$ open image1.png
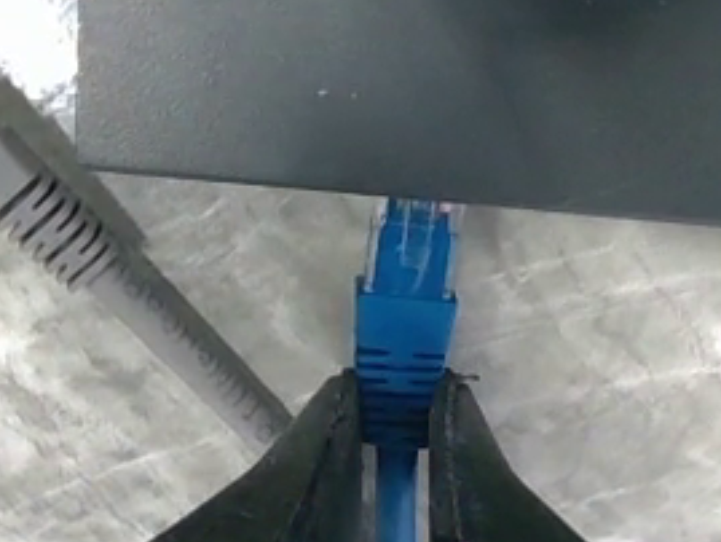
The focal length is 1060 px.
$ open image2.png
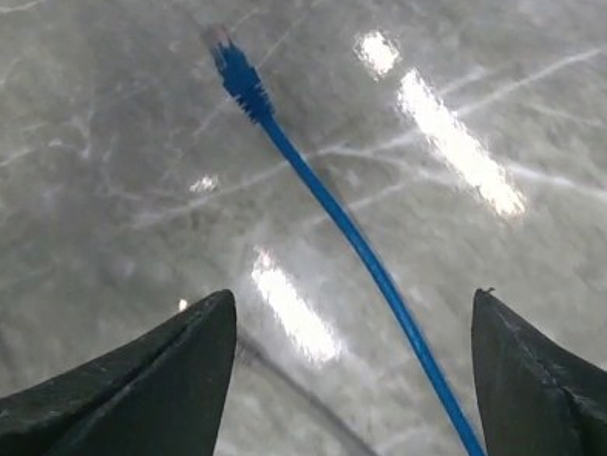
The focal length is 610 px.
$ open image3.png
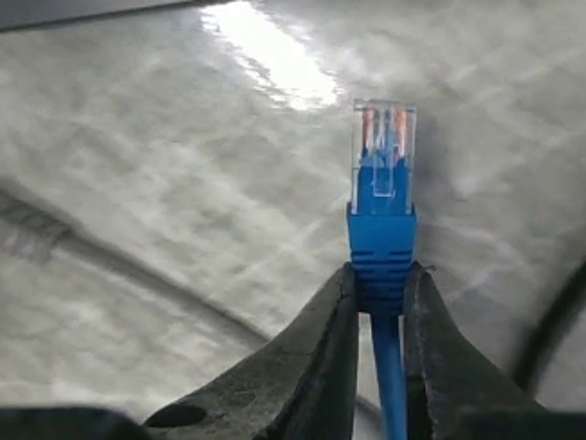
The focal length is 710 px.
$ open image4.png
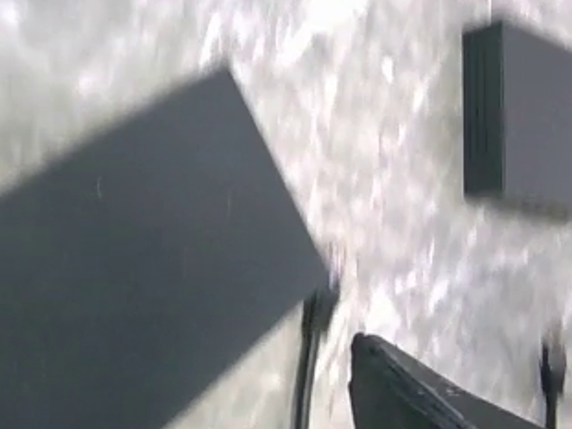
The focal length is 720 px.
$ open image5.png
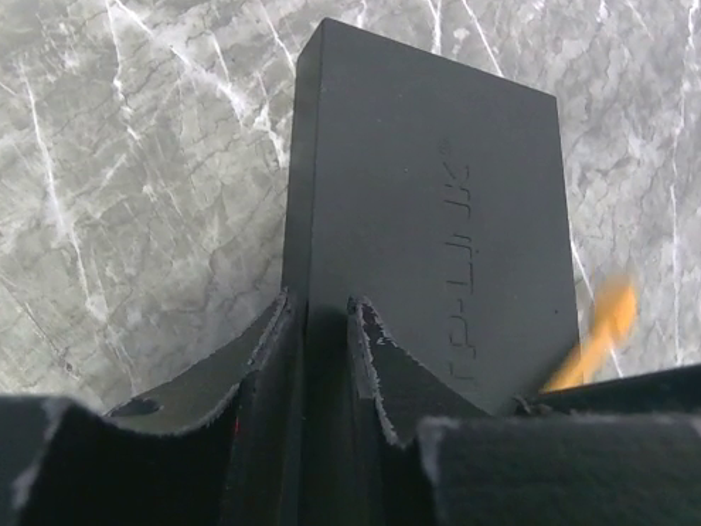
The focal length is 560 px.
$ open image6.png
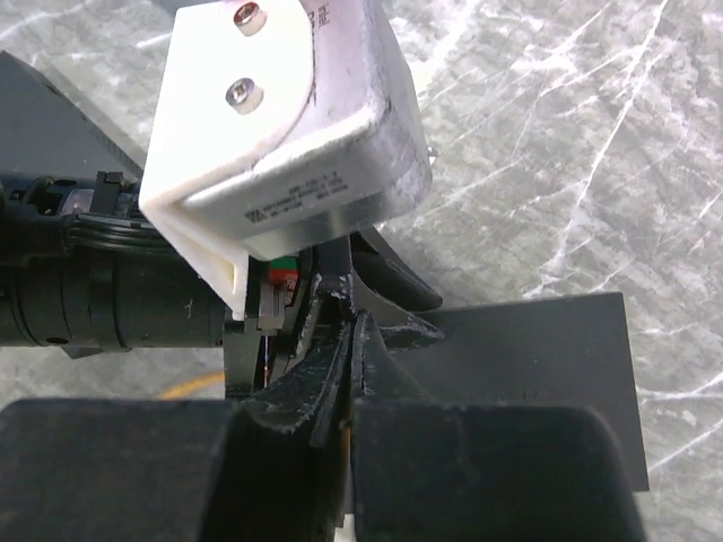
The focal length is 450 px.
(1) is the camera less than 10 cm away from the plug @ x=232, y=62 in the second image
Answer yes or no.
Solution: No.
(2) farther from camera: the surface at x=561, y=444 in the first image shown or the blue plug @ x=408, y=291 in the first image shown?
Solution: The surface at x=561, y=444 in the first image shown.
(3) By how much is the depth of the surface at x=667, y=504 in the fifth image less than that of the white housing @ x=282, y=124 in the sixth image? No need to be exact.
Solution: 4 cm.
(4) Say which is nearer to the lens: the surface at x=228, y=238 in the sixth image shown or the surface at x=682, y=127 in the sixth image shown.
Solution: The surface at x=228, y=238 in the sixth image shown.
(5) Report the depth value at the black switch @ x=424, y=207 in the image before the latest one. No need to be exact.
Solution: ~17 cm.
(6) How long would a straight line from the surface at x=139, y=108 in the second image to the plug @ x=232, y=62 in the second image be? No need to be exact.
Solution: ~8 cm.
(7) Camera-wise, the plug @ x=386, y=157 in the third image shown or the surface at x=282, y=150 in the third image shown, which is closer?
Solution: The plug @ x=386, y=157 in the third image shown.
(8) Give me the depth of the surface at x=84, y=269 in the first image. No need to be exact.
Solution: ~15 cm.
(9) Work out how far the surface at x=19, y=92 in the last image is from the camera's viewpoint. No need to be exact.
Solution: ~25 cm.
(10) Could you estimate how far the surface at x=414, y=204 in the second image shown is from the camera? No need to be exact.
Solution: ~27 cm.
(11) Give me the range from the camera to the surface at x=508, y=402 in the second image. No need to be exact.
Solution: ~10 cm.
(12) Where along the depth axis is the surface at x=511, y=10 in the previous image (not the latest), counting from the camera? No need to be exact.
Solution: ~25 cm.
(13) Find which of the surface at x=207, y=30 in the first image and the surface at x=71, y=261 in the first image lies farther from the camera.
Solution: The surface at x=71, y=261 in the first image.
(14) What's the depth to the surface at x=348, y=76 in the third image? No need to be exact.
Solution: ~15 cm.
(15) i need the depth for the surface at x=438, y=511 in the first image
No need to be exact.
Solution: ~9 cm.
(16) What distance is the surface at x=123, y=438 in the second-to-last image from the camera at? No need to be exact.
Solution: ~4 cm.
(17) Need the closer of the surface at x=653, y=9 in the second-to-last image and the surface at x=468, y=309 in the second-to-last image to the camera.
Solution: The surface at x=468, y=309 in the second-to-last image.
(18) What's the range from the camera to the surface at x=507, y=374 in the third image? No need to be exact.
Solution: ~16 cm.
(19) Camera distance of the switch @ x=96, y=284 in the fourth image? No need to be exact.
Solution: ~23 cm.
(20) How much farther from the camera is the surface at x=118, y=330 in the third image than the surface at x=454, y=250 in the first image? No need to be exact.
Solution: 5 cm.
